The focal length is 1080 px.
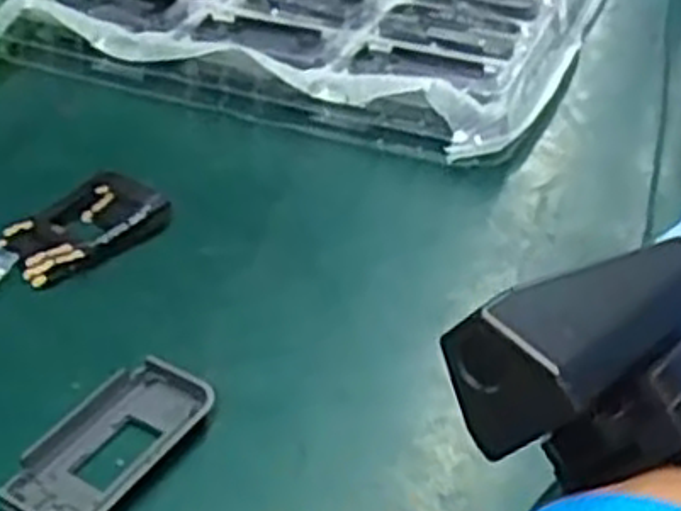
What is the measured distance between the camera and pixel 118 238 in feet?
1.496

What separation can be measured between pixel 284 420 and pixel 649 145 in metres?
0.263

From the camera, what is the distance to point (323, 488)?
364 mm

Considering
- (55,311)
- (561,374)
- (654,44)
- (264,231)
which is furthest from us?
(654,44)

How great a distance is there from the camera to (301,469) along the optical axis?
0.369m

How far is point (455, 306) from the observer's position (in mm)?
441

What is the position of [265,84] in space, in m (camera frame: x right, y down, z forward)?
(-0.038, -0.088, 0.547)

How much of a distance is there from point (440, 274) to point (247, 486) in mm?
139

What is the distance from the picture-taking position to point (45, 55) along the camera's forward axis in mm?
594

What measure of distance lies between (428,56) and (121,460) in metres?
0.288

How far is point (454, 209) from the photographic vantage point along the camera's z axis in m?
0.504

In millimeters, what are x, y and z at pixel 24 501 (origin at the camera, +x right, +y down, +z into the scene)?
(-100, 77, 343)

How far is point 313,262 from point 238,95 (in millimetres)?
126

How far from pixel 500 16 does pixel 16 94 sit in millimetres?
270

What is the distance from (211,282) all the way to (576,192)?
0.179 metres

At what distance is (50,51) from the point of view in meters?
0.592

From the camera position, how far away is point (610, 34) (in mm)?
647

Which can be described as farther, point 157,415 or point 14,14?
point 14,14

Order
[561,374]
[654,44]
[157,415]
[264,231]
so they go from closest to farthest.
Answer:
[561,374]
[157,415]
[264,231]
[654,44]

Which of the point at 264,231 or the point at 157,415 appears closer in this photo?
the point at 157,415

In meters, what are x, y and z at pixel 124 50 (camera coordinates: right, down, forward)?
(-0.116, -0.111, 0.574)

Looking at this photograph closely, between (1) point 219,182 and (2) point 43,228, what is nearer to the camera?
(2) point 43,228

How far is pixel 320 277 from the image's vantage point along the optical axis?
18.06 inches
